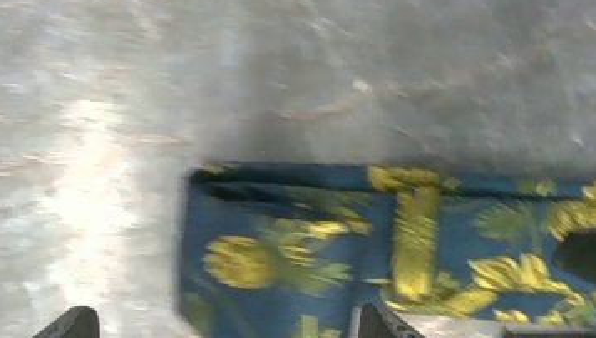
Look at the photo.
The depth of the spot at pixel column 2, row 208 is 0.274 m.
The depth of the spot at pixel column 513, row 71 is 0.283 m.
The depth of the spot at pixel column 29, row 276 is 0.277 m.
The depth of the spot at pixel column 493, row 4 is 0.280 m.
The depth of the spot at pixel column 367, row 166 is 0.279 m.
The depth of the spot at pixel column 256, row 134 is 0.278 m.
